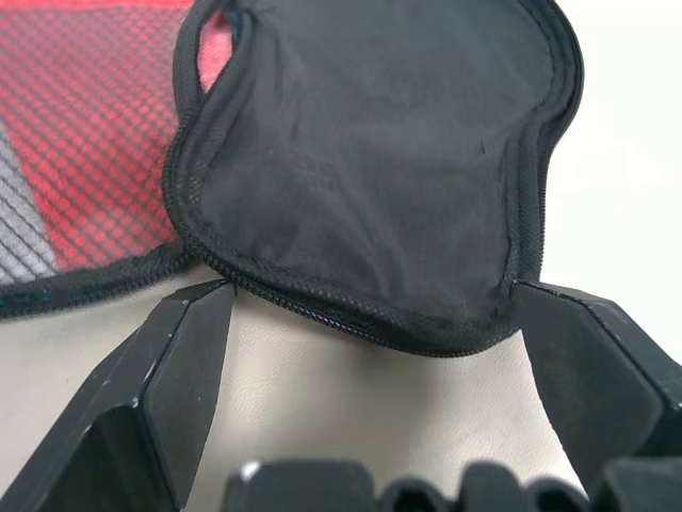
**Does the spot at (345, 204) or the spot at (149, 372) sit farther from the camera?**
the spot at (345, 204)

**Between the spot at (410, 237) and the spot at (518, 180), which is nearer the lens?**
the spot at (410, 237)

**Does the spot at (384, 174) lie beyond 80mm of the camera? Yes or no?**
yes

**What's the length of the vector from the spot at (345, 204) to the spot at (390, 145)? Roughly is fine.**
33mm

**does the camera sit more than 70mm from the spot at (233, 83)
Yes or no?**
yes

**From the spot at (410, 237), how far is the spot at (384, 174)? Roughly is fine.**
25mm

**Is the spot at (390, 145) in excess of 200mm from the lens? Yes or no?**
no

